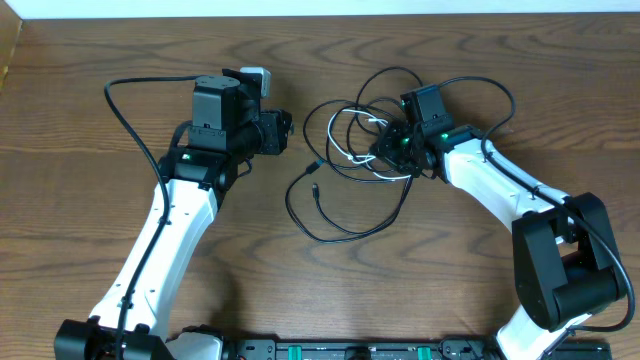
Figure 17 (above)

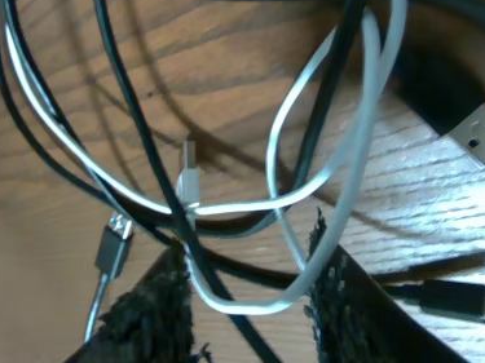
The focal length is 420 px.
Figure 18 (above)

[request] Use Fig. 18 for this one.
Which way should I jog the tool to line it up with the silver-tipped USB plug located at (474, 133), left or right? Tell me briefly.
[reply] Right!
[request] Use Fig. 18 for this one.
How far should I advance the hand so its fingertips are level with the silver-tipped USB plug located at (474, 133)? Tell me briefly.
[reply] Looks like 0.027 m.
